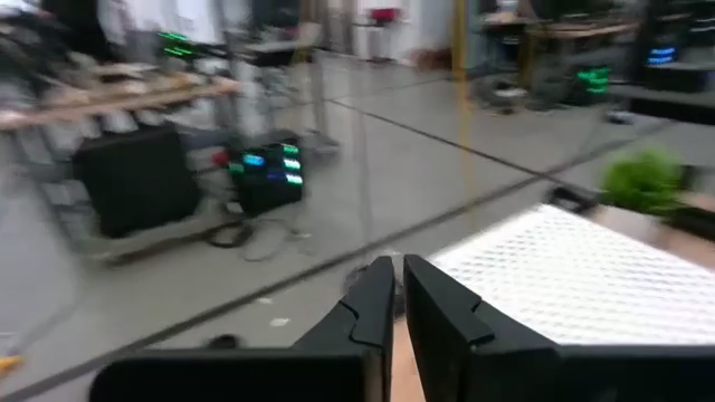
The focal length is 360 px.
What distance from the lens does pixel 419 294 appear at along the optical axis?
85 millimetres

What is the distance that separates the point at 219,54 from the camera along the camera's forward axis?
8.185 feet

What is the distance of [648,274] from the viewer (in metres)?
0.328

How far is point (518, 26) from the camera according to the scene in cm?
431.0

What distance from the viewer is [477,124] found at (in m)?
4.015

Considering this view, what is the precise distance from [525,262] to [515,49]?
489.2cm

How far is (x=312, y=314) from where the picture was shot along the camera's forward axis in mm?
1633

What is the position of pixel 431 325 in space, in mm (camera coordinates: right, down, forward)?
(15, 25, 76)

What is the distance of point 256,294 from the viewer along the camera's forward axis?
177.8cm

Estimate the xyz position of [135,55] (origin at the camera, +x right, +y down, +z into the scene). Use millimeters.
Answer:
(-1439, -961, 2295)

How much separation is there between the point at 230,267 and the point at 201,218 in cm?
44.1

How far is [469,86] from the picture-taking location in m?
4.613

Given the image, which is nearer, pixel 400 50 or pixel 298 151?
pixel 298 151

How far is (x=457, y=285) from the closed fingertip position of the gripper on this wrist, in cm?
2.9

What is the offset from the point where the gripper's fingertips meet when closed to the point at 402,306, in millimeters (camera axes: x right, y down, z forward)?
(47, 118, 380)

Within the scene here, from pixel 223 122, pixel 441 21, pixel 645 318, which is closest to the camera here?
pixel 645 318

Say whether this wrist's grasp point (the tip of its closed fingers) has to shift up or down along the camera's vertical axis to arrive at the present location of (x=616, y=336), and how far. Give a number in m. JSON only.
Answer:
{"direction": "down", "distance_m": 0.080}

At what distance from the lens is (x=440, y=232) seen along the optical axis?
2198 millimetres

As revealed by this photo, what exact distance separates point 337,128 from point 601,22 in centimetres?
304.6

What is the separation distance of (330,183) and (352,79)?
2.903 metres

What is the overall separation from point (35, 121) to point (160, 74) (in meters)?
0.745

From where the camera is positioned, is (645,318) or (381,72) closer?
(645,318)

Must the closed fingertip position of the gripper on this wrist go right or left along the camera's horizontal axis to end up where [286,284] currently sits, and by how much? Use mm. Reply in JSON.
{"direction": "left", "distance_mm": 384}

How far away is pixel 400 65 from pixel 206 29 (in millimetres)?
3556

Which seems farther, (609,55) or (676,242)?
(609,55)

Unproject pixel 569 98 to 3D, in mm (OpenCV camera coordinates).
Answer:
(2420, -1233, 4159)

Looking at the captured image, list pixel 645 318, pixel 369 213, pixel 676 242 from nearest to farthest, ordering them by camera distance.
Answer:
pixel 645 318 → pixel 676 242 → pixel 369 213
